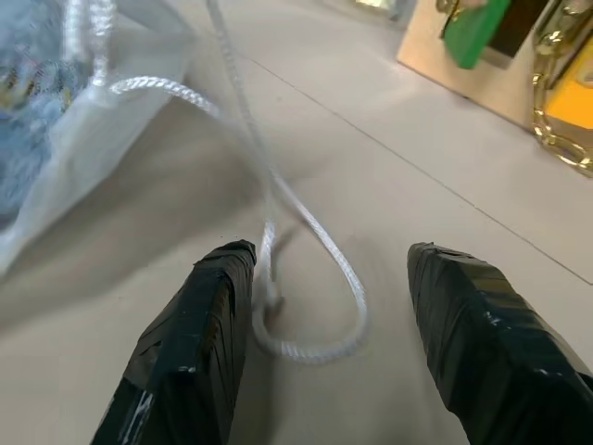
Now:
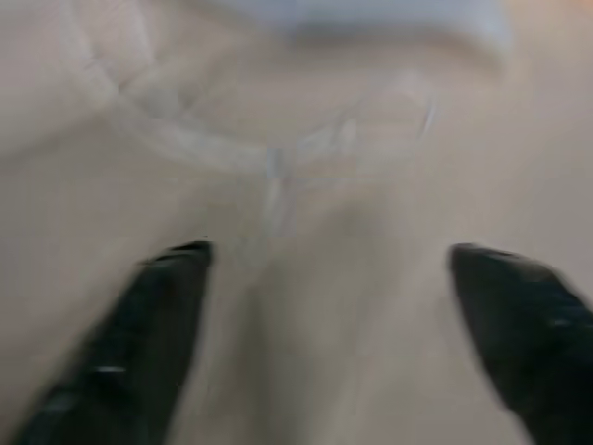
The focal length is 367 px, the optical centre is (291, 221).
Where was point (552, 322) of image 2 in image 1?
on the gripper
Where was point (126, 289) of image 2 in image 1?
on the gripper
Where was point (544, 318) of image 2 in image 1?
on the gripper
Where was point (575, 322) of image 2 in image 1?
on the gripper
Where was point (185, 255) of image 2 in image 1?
on the gripper
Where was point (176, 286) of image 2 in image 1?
on the gripper
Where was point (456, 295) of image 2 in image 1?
on the gripper
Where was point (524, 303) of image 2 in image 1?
on the gripper
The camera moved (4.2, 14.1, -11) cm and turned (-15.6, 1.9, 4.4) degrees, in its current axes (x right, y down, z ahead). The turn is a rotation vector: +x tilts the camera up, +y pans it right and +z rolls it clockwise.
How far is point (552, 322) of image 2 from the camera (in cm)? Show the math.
Match in image 1: it moves with the camera, so can't triangulate
Depth by eye ~ 6.2 cm
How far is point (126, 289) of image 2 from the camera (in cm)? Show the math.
Match in image 1: it moves with the camera, so can't triangulate
Depth by eye ~ 6.8 cm
